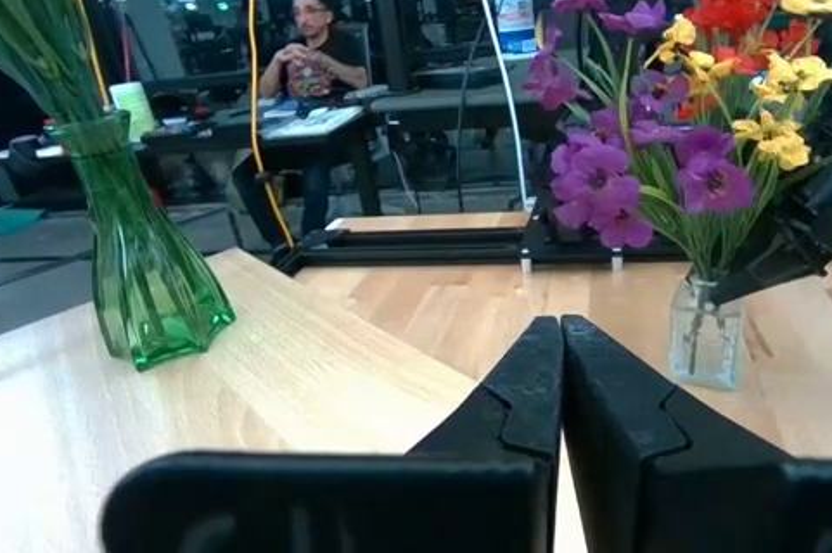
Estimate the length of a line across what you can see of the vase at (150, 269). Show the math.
True span ≈ 12.7 cm
Edge pixels: (104, 116), (178, 357)
Span in the image = √((178 − 104)² + (357 − 116)²) = 252 px
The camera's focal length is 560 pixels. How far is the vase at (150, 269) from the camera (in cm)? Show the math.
Depth = focal length × true span ÷ span in the image = 560 × 12.7 ÷ 252 = 28.2 cm
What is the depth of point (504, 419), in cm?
6.6
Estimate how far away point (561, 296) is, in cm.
61.0
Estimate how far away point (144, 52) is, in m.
3.44
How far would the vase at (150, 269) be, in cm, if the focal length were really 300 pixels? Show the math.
Depth = focal length × true span ÷ span in the image = 300 × 12.7 ÷ 252 = 15.1 cm
